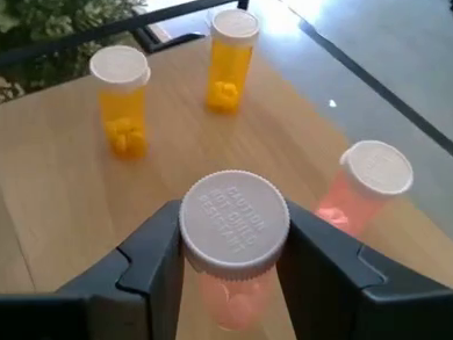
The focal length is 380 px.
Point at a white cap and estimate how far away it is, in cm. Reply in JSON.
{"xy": [234, 215], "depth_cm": 8.9}
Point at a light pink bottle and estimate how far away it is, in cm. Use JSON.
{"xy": [373, 178], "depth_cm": 14.6}
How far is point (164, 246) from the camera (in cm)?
7.6
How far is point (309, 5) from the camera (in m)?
2.114
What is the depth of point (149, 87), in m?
0.253
